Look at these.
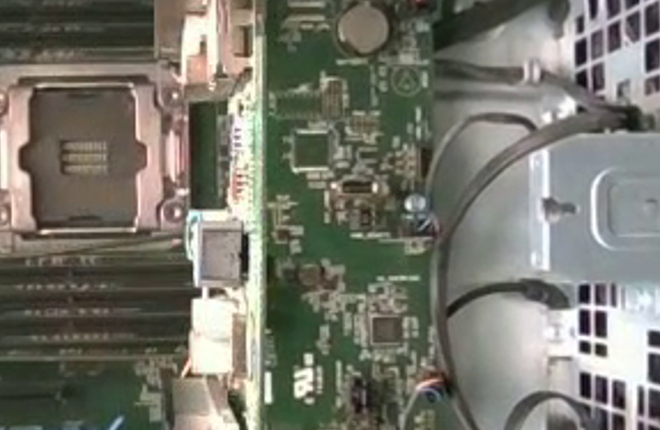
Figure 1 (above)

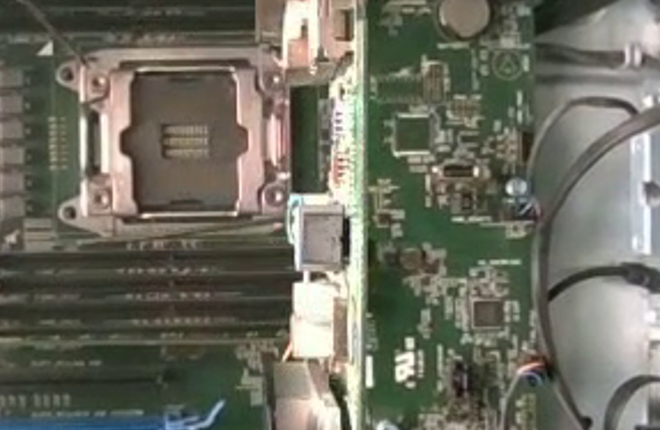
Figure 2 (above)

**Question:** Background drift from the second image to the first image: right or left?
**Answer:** Left.

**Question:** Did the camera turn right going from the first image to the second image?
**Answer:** No.

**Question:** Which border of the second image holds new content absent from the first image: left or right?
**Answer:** Left.

